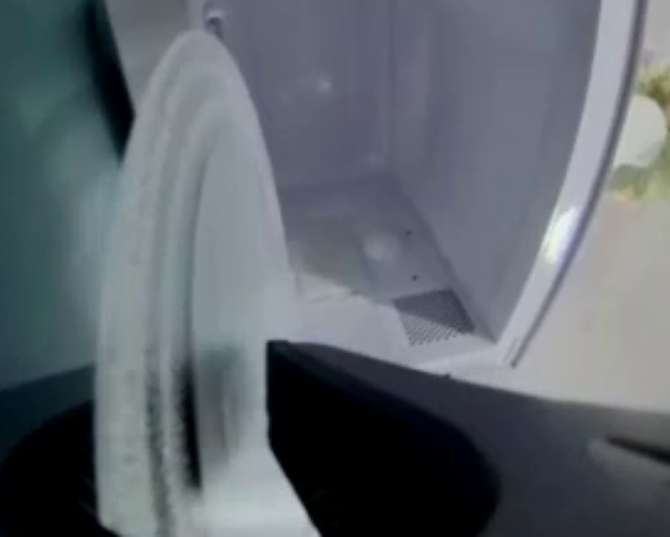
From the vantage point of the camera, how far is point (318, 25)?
0.323 m

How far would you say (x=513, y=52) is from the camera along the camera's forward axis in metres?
0.196

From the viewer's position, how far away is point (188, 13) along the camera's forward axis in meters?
0.092

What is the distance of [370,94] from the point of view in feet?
1.279

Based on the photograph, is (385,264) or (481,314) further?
(385,264)

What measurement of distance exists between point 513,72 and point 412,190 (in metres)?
0.204

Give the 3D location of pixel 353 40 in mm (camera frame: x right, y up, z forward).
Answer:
(30, 230, 343)

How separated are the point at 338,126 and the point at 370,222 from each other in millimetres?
118

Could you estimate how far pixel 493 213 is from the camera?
263mm

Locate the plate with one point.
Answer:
(176, 328)

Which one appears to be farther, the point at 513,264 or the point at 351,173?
the point at 351,173

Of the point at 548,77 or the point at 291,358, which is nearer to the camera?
the point at 291,358

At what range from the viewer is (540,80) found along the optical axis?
0.183 m

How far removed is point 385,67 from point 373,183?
0.429 feet

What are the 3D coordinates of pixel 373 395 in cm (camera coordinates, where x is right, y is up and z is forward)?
(0.8, -2.5, 7.7)

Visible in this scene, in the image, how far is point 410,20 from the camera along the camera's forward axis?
303mm

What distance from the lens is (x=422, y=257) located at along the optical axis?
1.162 feet

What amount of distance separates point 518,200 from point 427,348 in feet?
0.410
